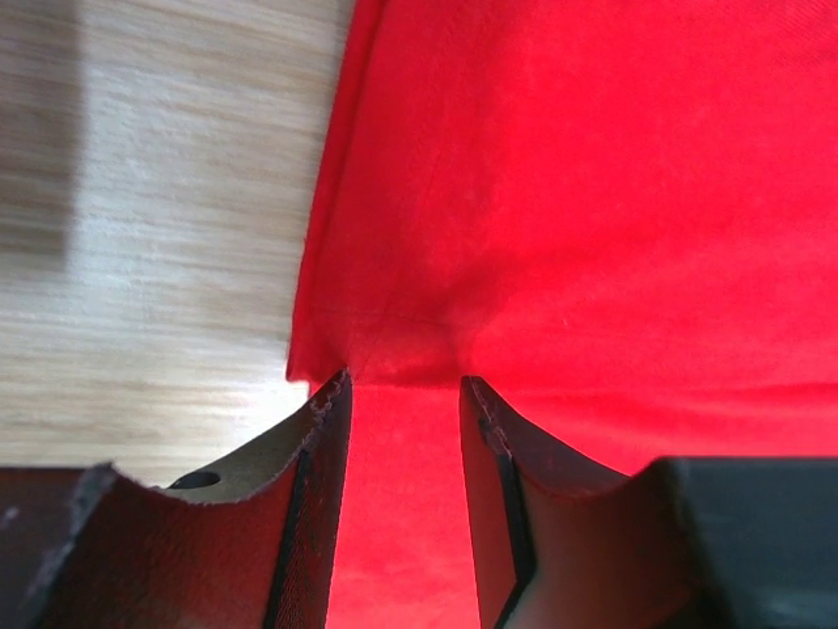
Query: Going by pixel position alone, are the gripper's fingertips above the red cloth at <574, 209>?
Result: no
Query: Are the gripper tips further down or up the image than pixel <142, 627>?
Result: up
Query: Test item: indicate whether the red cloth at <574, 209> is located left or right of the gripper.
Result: right
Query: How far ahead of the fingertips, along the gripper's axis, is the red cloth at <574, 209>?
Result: approx. 0.028 m
